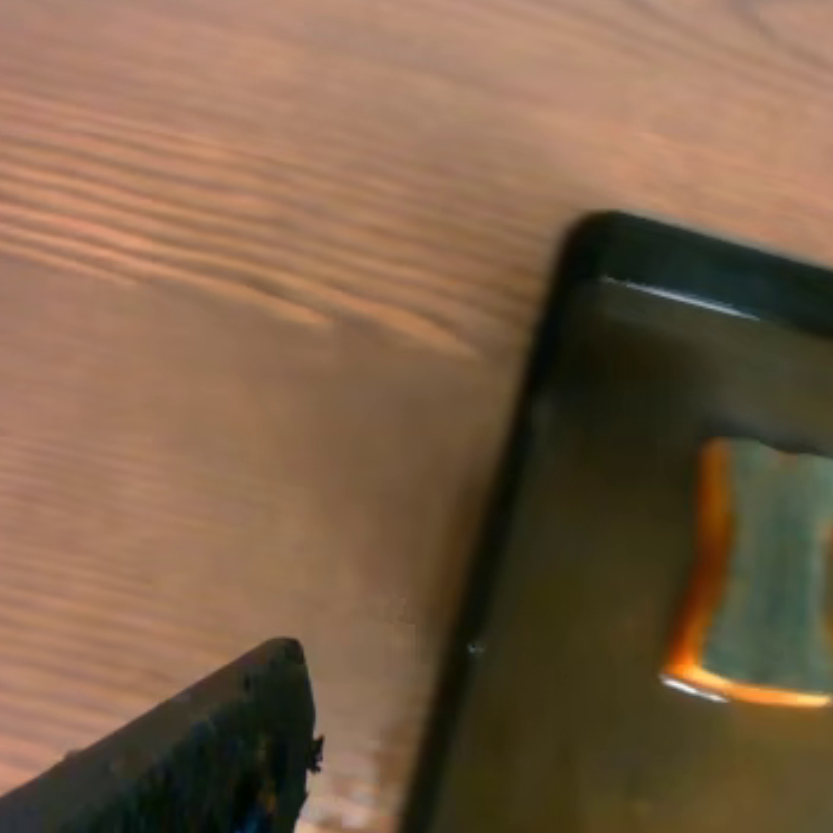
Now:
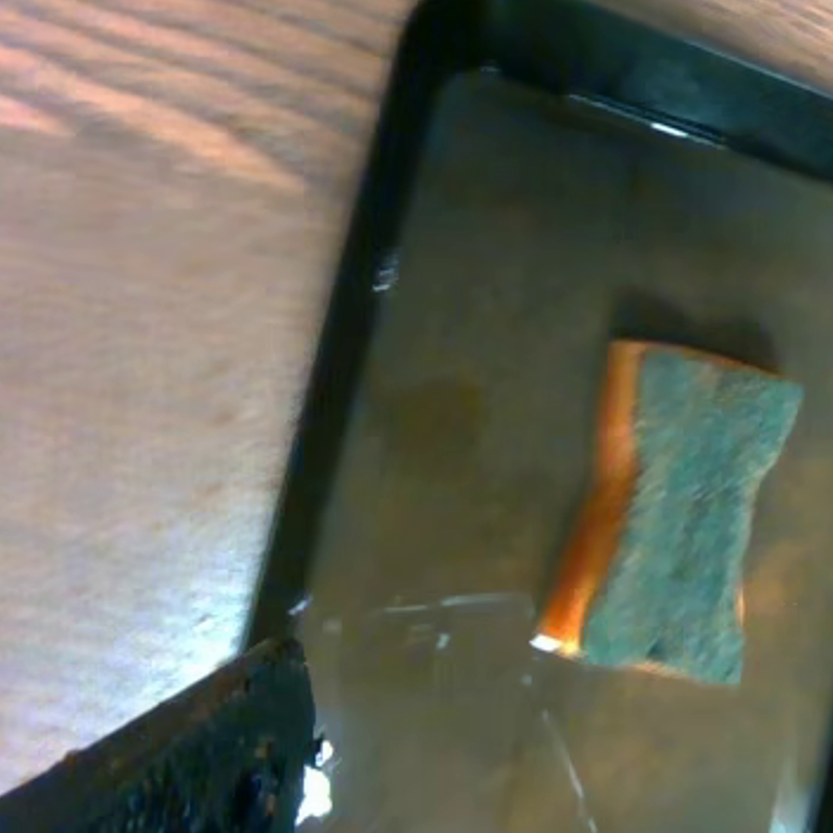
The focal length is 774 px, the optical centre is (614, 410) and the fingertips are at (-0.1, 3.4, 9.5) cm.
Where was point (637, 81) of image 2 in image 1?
[712, 281]
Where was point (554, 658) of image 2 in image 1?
[677, 694]
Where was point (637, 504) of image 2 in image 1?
[734, 551]
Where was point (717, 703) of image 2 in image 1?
[818, 738]
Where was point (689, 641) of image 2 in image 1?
[787, 659]
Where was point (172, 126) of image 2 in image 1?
[398, 319]
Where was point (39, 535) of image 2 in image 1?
[288, 593]
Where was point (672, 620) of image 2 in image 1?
[772, 642]
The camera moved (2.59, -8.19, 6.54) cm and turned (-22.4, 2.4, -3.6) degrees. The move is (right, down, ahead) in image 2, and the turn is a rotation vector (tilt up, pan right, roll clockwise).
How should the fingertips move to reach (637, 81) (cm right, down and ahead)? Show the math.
Match in image 1: (712, 281)
Lens distortion: small
Corrected for the turn = (712, 281) rotated by (22.4, -2.4, 3.6) degrees = (711, -62)
Parallax in y = -62 - 81 = -143 px
Pixels from centre = -62 - 410 = -472 px
Depth = (focal length * move down - pixels from centre * move ahead) / parallax = (774 * (-8.19) - (-472) * 6.54) / (-143) = (-6339.06 - (-3086.88)) / (-143) = -3252.18 / (-143) = 22.7 cm
Right of the camera = (x - centre x) * depth / focal length = (637 - 614) * 22.7 / 774 = 0.7 cm
Down from the camera = (y - centre y) * depth / focal length = (81 - 410) * 22.7 / 774 = -9.6 cm
Offset = (right, down, depth) - fingertips = (0.7, -9.6, 22.7) - (-0.1, 3.4, 9.5) = (0.8, -13.0, 13.2) cm
Would closing now pinch that exact spot? no
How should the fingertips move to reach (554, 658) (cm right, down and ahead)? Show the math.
Match in image 1: (677, 694)
Lens distortion: small
Corrected for the turn = (677, 694) rotated by (22.4, -2.4, 3.6) degrees = (634, 382)
Parallax in y = 382 - 658 = -276 px
Pixels from centre = 382 - 410 = -28 px
Depth = (focal length * move down - pixels from centre * move ahead) / parallax = (774 * (-8.19) - (-28) * 6.54) / (-276) = (-6339.06 - (-183.12)) / (-276) = -6155.94 / (-276) = 22.3 cm
Right of the camera = (x - centre x) * depth / focal length = (554 - 614) * 22.3 / 774 = -1.7 cm
Down from the camera = (y - centre y) * depth / focal length = (658 - 410) * 22.3 / 774 = 7.1 cm
Offset = (right, down, depth) - fingertips = (-1.7, 7.1, 22.3) - (-0.1, 3.4, 9.5) = (-1.6, 3.7, 12.8) cm
Would closing now pinch that exact spot? no
